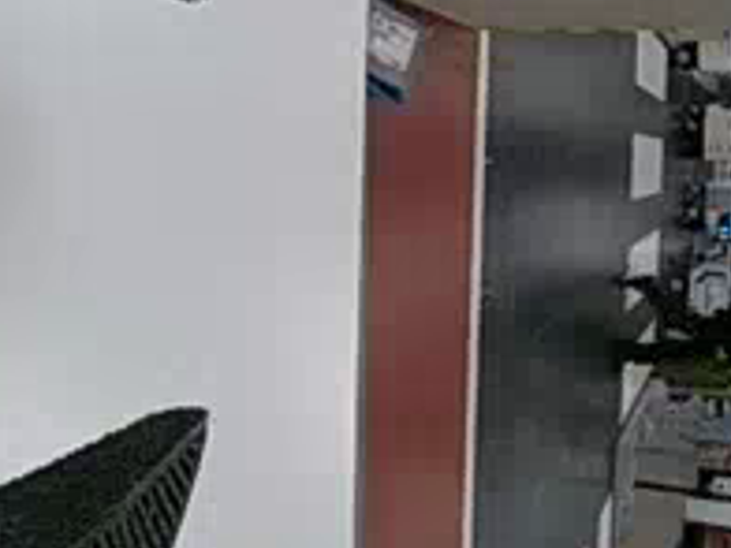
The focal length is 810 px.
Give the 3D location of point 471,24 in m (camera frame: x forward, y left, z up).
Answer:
(2.648, -0.355, 0.840)

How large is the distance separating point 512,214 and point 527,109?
513 mm

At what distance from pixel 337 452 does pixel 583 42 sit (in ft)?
14.562

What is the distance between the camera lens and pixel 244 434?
41.1cm

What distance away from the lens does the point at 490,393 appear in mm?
3551

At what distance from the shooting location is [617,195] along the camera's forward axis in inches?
225.75

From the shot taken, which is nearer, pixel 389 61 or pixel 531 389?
pixel 389 61

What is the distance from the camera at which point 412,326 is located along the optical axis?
279.4 centimetres

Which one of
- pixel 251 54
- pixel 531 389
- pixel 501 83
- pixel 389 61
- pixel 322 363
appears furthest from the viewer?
pixel 531 389

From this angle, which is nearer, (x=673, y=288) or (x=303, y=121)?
(x=303, y=121)

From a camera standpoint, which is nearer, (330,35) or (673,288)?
(330,35)

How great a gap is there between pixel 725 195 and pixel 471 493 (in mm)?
9002

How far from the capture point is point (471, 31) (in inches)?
115.50

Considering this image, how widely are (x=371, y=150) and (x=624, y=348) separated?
4701 mm

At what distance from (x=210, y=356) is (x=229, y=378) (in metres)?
0.018

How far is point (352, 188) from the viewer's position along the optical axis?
47.2 cm

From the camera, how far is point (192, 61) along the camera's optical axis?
34.7cm

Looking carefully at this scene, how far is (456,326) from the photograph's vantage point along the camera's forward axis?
315.9 centimetres

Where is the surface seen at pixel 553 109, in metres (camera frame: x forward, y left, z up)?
(4.062, -0.975, 0.852)

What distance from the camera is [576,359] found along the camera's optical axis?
4.940 m

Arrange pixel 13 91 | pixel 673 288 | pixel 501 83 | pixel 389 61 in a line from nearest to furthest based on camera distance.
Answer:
pixel 13 91 < pixel 389 61 < pixel 501 83 < pixel 673 288

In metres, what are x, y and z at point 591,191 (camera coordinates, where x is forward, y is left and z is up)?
(4.973, -1.433, 0.517)

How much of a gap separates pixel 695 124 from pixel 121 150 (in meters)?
10.449
